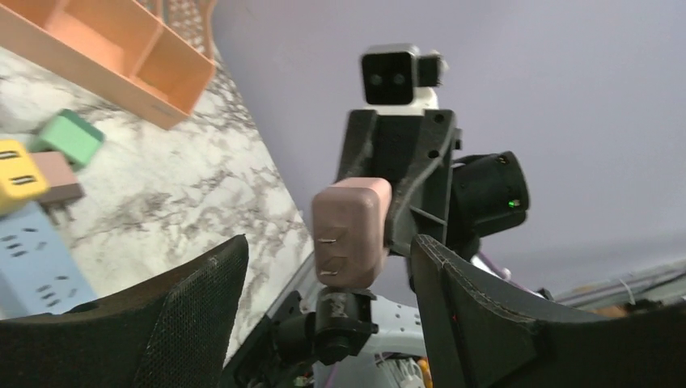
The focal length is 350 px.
Nudging the teal plug seen at (69,137) sideways with fingers on its left side in the camera's view: toward the gripper or away from the gripper?
Answer:
toward the gripper
If this photo were printed on thin paper and viewed from the back against a light, which side would the teal plug seen at (69,137) be on, right or left?
Answer:
right
